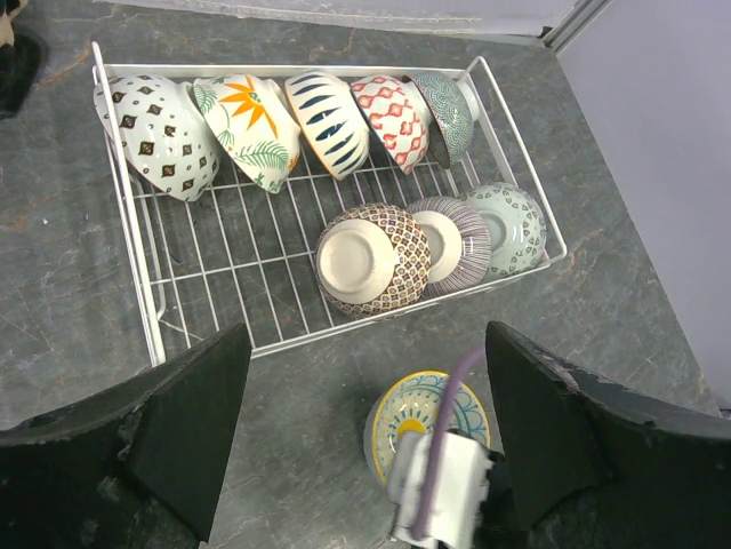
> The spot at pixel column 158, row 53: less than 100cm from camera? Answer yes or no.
Yes
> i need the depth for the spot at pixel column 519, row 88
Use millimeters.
It's about 752mm away.
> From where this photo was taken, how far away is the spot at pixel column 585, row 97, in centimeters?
Estimated at 83cm.
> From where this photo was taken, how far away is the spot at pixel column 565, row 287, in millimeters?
Estimated at 639mm.
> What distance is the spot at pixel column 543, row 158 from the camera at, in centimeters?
It's roughly 72cm from the lens.
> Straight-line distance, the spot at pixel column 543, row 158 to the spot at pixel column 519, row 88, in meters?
I'd say 0.14m.
